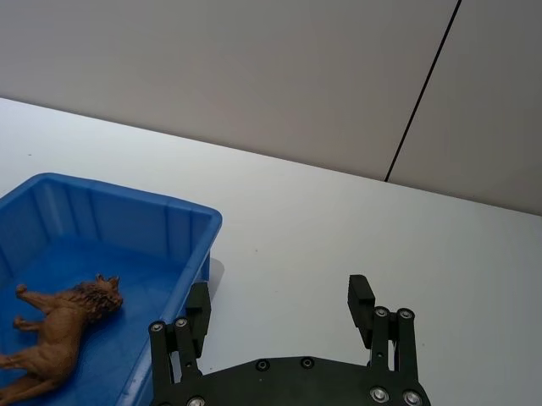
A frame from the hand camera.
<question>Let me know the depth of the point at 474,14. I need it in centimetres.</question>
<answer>40.0 cm.</answer>
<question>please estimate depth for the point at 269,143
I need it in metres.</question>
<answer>0.543 m.</answer>
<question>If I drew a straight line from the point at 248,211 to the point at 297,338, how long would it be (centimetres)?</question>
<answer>17.7 cm.</answer>
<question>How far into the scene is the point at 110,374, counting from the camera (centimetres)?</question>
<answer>24.7 cm.</answer>
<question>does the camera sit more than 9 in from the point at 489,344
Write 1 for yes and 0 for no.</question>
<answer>1</answer>
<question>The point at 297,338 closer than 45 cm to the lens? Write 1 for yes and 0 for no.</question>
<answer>1</answer>
